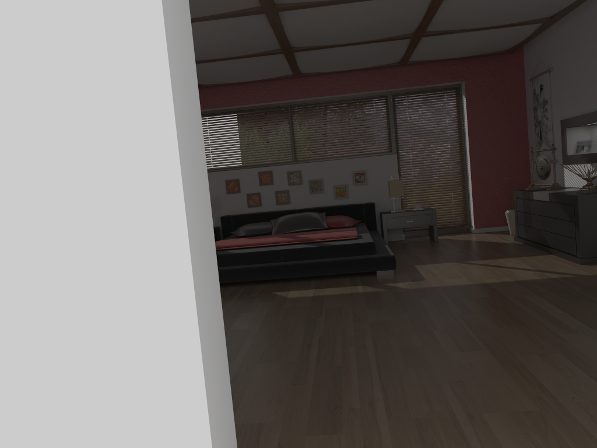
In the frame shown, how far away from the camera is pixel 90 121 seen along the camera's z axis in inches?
39.8

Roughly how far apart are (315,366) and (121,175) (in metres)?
1.91

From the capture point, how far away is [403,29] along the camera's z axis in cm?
516

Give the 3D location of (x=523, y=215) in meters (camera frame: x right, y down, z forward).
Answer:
(2.57, -0.10, 5.92)

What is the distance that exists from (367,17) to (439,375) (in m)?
3.32

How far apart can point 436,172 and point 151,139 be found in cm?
682

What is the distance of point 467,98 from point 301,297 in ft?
14.1

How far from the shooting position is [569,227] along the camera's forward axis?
473 cm

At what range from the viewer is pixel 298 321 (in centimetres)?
356

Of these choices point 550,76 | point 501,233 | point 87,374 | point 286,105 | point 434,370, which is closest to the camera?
point 87,374

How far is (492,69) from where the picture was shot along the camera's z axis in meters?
7.04

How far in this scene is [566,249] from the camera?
4.83 m

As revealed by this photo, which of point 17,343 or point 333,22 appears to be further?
point 333,22

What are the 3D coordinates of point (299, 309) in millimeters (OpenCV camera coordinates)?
(11, 643, 3892)

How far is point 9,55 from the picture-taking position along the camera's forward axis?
3.32 ft

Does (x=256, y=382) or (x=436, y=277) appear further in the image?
(x=436, y=277)

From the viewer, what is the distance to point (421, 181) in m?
7.48

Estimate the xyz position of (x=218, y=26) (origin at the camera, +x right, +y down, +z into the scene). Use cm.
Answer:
(-70, -171, 448)

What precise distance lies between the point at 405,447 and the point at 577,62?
5.13m

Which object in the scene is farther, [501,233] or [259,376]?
[501,233]

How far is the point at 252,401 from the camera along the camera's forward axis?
2314mm

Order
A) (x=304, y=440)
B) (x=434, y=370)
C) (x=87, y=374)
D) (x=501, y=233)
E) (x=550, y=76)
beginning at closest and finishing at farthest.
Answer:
(x=87, y=374), (x=304, y=440), (x=434, y=370), (x=550, y=76), (x=501, y=233)

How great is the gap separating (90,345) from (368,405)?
142cm
